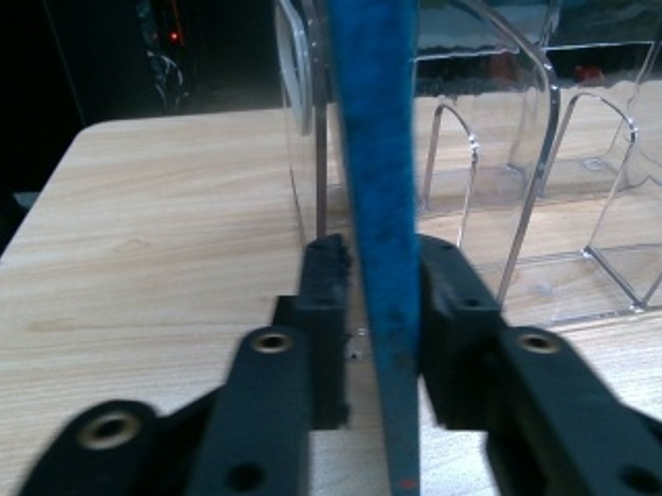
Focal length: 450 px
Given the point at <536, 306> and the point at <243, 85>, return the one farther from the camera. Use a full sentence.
Depth comparison of the point at <536, 306> and the point at <243, 85>: the farther is the point at <243, 85>.
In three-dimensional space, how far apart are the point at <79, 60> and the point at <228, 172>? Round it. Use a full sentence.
The point at <79, 60> and the point at <228, 172> are 105 centimeters apart.
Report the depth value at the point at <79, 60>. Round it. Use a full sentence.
The range from the camera to the point at <79, 60> is 112 centimeters.
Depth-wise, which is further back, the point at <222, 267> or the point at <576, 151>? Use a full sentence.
Looking at the point at <222, 267> and the point at <576, 151>, the one further back is the point at <576, 151>.
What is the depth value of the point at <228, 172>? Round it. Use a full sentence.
Seen from the camera, the point at <228, 172> lies at a depth of 33 centimeters.
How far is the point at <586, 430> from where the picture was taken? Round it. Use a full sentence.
The depth of the point at <586, 430> is 5 centimeters.
